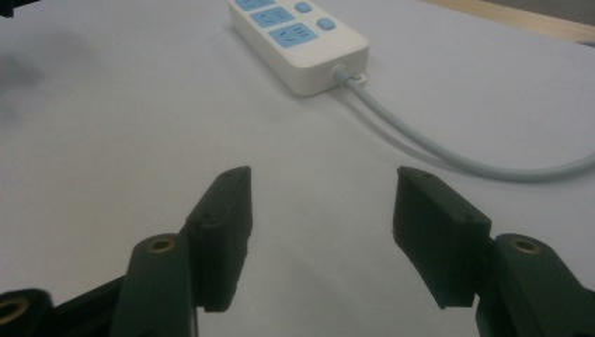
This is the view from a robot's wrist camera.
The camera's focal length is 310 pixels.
Based on this photo, what's the distance between the surface at column 298, row 106 and the surface at column 270, row 80 in centimetres? Answer in a sentence.
=> Measured in 3D, the distance from the surface at column 298, row 106 to the surface at column 270, row 80 is 4.5 cm.
What distance is the surface at column 448, row 170 from the camera at in centimetres? Answer in a sentence.
=> The surface at column 448, row 170 is at a depth of 19.7 cm.
What's farther from the viewpoint: the surface at column 177, row 79 or the surface at column 312, row 84? Answer in a sentence.
=> Of the surface at column 177, row 79 and the surface at column 312, row 84, the camera is farther from the surface at column 177, row 79.
Judging from the image, how far is the surface at column 312, row 84 from the surface at column 117, row 101 in centimetres? Answer in a sentence.
=> The estimated distance from the surface at column 117, row 101 to the surface at column 312, row 84 is 17.0 cm.
